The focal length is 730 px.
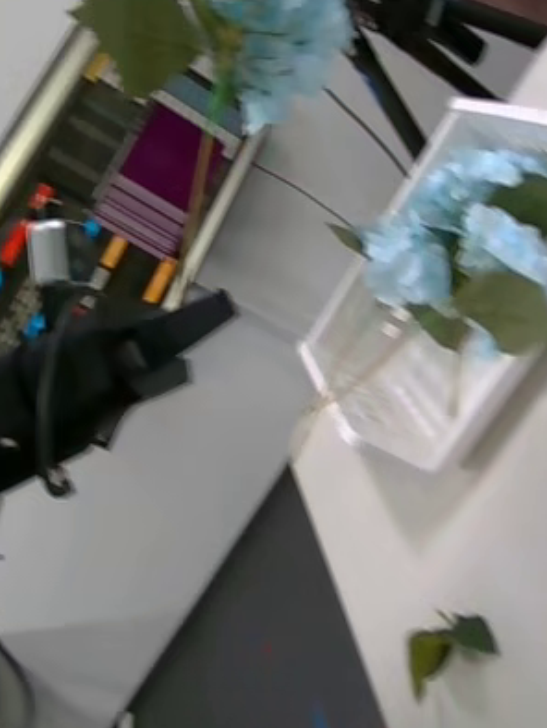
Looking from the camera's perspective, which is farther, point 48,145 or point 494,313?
point 48,145

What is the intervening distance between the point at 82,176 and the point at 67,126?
143 mm

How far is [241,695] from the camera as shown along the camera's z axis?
97.30 inches

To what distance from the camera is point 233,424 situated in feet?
9.007

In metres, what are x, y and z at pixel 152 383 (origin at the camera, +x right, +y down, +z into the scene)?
(-0.076, 0.012, 0.457)

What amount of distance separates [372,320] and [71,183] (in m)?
1.362

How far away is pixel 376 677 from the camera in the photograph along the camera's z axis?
731 millimetres

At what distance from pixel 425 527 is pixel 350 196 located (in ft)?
6.025

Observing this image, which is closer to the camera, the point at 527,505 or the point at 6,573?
the point at 527,505

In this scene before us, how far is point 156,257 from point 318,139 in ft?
2.267

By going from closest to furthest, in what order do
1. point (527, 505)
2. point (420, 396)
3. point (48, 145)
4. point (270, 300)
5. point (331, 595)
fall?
point (527, 505) → point (420, 396) → point (48, 145) → point (331, 595) → point (270, 300)

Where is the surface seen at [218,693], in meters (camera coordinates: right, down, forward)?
(-0.190, 1.142, 2.619)

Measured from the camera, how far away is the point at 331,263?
2.521 meters

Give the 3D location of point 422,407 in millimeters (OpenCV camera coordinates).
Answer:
(169, 48, 837)

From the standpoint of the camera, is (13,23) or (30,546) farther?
(30,546)

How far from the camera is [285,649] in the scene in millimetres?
2361

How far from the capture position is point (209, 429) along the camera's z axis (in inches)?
107.58

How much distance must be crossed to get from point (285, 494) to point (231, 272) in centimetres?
90.4

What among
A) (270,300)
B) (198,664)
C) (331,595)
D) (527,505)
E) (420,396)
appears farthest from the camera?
(198,664)

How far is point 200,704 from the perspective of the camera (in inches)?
106.53

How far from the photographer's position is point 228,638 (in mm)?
2722

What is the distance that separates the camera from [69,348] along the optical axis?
1.443ft

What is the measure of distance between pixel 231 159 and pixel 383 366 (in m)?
1.412
